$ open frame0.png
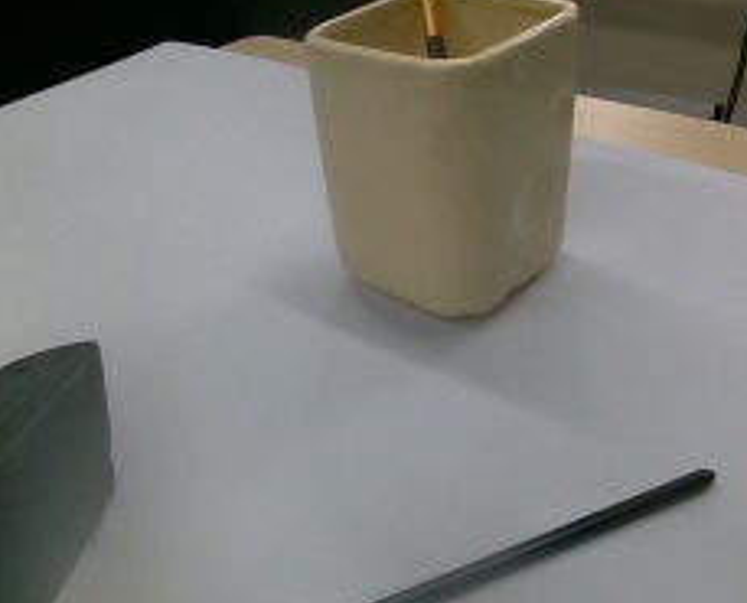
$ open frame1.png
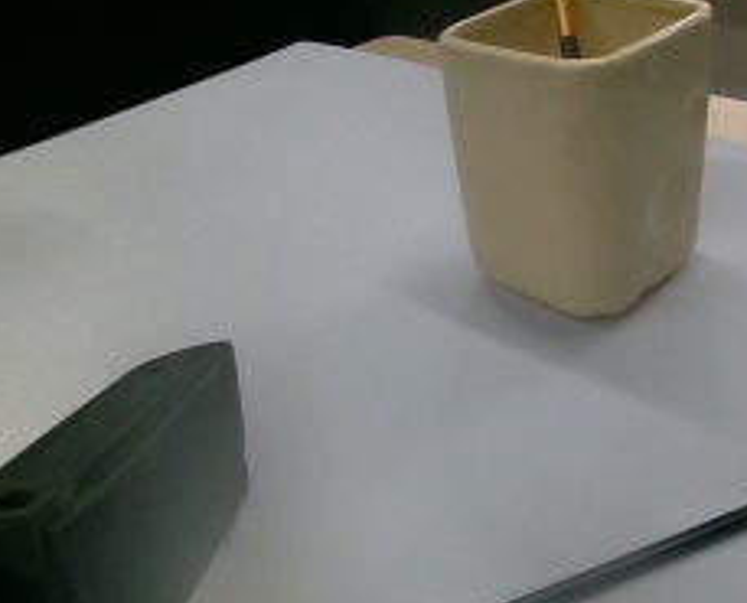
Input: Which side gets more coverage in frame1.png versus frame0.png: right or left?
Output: left
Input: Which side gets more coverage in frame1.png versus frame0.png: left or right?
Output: left
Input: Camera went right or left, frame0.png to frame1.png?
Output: left
